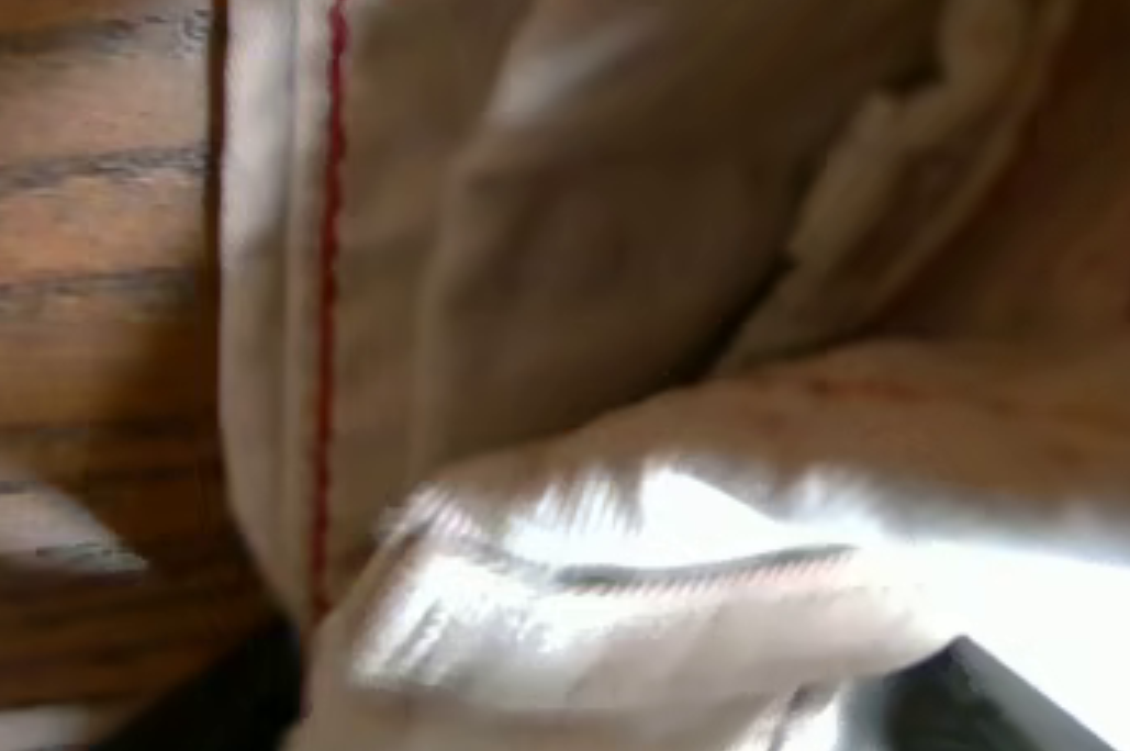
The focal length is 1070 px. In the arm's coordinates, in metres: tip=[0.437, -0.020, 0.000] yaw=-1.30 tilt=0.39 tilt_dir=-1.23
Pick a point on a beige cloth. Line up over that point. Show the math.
Beige cloth: pixel (825, 18)
Going straight down, the gripper lands at: (608, 664)
Error right in the picture ≈ 0.013 m
Error up in the picture ≈ 0.058 m
Picture right, in the arm's axes = (cos(yaw), sin(yaw)) = (cos(-1.30), sin(-1.30)) = (0.267, -0.964)
Picture up, in the arm's axes = (-sin(yaw), cos(yaw)) = (0.964, 0.267)
Move = error right × picture right + error up × picture up = 0.013 × (0.267, -0.964) + 0.058 × (0.964, 0.267) = (0.059, 0.003) m
Goal = tip + move = (0.437, -0.020) + (0.059, 0.003) = (0.496, -0.017) m
Distance to move = √(0.059² + 0.003²) = 0.059 m
Lined up to begin with (within 0.02 m)? 0.059 ≥ 0.02, so no
